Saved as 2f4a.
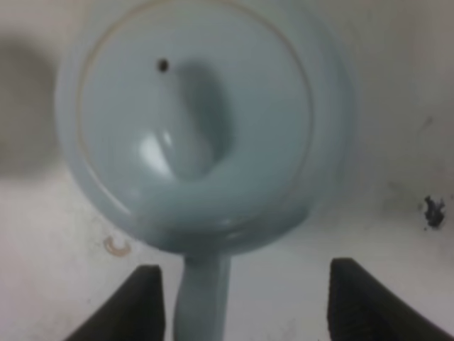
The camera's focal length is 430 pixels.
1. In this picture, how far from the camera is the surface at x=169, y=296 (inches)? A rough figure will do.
Its depth is about 7 in.
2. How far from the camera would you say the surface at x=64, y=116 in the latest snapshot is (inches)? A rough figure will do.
I'd say 7 in.
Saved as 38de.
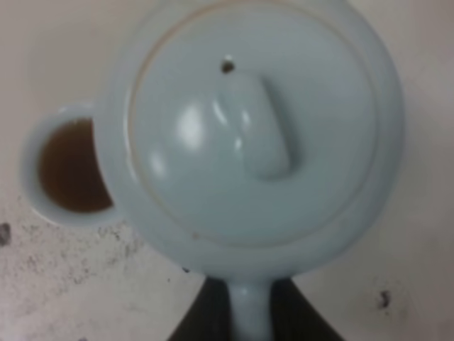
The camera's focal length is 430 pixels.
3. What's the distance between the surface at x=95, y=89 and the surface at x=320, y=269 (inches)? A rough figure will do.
My estimate is 6 in.
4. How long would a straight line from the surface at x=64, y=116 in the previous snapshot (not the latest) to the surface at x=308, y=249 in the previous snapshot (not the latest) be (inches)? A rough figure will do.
~4 in
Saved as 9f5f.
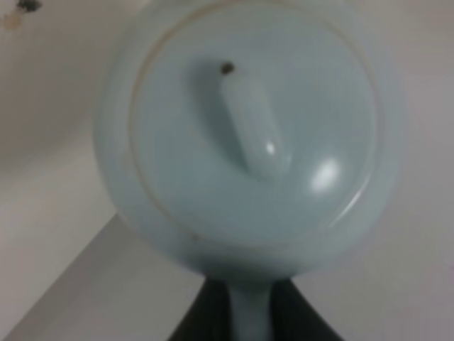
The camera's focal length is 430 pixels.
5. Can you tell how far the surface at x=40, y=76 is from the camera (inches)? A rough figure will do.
It's 8 in away.
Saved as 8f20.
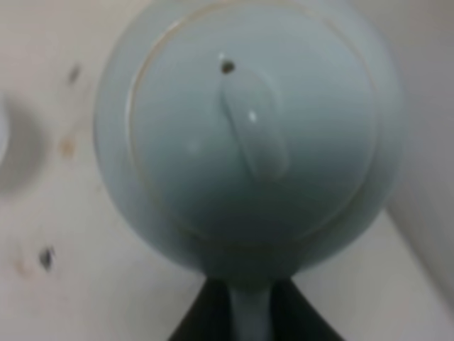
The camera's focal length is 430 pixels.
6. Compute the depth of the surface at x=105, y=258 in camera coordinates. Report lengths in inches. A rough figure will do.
I'd say 10 in.
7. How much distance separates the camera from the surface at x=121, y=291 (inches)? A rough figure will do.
11 in.
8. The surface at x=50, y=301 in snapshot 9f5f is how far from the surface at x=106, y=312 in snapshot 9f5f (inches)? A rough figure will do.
Just about 2 in.
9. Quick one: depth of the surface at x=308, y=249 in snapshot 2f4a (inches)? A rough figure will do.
Roughly 7 in from the viewpoint.
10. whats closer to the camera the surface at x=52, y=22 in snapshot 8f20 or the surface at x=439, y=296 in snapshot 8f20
I'd say the surface at x=52, y=22 in snapshot 8f20.
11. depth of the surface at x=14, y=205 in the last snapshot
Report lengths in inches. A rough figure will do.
It's about 10 in away.
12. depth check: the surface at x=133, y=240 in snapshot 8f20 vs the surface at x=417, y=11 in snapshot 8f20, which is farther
The surface at x=417, y=11 in snapshot 8f20, it's more distant.
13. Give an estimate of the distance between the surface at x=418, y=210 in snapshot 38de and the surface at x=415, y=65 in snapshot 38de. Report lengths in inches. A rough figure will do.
Around 3 in.
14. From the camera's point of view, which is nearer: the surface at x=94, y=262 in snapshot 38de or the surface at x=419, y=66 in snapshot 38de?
The surface at x=94, y=262 in snapshot 38de is nearer.
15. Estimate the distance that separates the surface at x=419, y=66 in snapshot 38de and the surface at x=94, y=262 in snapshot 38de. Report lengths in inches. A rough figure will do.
That's roughly 9 in.
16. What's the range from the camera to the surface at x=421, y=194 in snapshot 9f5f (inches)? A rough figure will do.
That's 15 in.
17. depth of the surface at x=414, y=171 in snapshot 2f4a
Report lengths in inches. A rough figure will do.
That's 6 in.
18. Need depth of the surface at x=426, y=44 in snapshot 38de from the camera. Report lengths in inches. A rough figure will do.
Maybe 10 in.
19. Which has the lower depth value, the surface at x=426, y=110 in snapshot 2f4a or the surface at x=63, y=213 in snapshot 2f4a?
Pretty sure it's the surface at x=426, y=110 in snapshot 2f4a.
